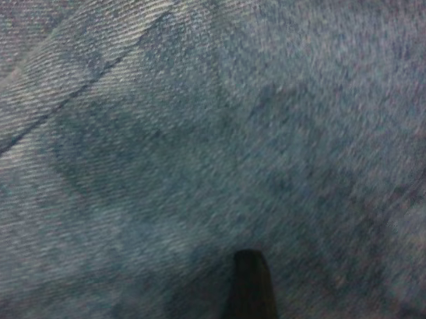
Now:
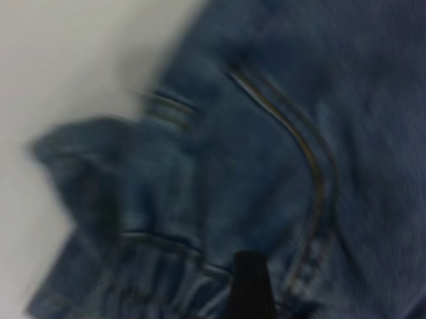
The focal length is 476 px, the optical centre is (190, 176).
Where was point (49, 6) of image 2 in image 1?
out of view
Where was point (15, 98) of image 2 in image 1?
out of view
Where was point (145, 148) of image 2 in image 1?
out of view
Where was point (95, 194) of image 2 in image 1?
out of view
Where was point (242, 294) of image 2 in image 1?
on the gripper
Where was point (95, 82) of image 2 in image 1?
out of view
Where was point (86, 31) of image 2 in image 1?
out of view
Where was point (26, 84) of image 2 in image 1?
out of view
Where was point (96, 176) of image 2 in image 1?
out of view
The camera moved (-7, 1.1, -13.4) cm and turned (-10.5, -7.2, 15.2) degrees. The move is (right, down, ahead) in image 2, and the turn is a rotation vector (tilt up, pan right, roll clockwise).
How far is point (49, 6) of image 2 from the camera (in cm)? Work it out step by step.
Match in image 1: out of view, so can't triangulate
Estimated depth ≈ 26.2 cm
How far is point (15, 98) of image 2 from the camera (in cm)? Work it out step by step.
Match in image 1: out of view, so can't triangulate
Estimated depth ≈ 26.4 cm
